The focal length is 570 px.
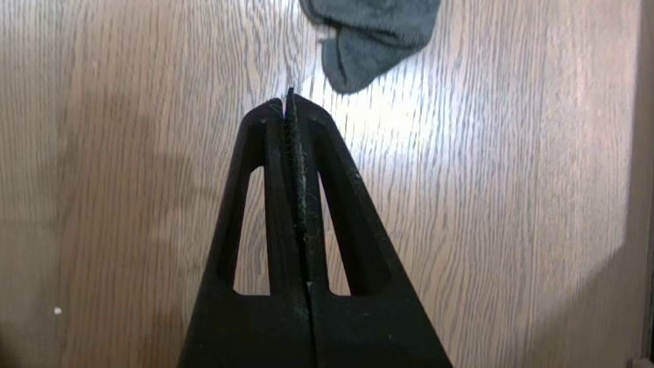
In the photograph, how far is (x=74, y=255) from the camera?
0.577m

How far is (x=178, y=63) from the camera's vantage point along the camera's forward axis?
0.568 m

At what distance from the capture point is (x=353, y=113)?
1.972ft

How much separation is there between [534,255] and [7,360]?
580mm

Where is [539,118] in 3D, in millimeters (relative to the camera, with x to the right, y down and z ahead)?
(222, -72, 635)

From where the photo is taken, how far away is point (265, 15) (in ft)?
1.886

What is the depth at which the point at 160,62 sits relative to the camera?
22.26 inches

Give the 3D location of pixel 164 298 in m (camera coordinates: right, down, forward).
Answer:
(-0.175, 0.121, 0.594)

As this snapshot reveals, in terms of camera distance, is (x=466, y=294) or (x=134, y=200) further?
(x=466, y=294)

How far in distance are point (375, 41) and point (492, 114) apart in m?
0.155

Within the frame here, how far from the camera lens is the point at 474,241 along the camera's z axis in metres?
0.638

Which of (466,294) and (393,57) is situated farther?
(466,294)

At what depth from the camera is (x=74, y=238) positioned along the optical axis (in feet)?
1.885

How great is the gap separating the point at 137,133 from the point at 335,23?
0.238m

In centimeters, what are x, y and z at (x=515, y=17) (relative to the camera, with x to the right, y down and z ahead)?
(19.6, -17.8, 61.9)

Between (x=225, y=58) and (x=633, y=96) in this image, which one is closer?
(x=225, y=58)

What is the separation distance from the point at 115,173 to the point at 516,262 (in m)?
0.439

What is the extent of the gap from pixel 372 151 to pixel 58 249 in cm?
35.1

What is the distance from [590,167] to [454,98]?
16.6 centimetres

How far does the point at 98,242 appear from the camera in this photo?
0.578 metres

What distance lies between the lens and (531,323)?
659mm
